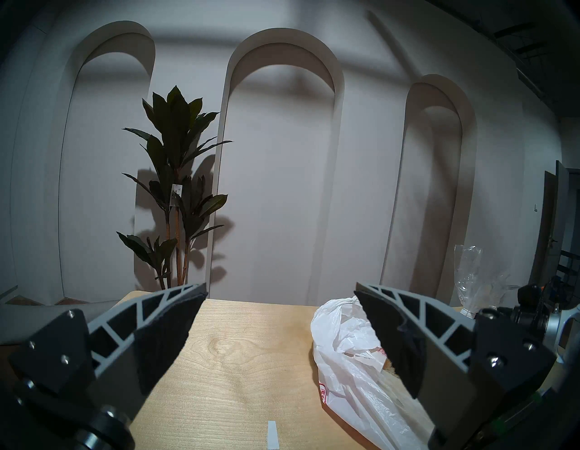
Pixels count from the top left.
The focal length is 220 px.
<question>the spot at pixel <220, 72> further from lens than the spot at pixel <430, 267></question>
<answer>no</answer>
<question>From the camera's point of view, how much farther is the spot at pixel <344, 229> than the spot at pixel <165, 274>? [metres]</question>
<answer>around 0.30m</answer>
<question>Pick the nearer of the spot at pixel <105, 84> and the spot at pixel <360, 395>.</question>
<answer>the spot at pixel <360, 395></answer>
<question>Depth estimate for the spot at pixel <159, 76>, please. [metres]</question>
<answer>around 1.26m</answer>
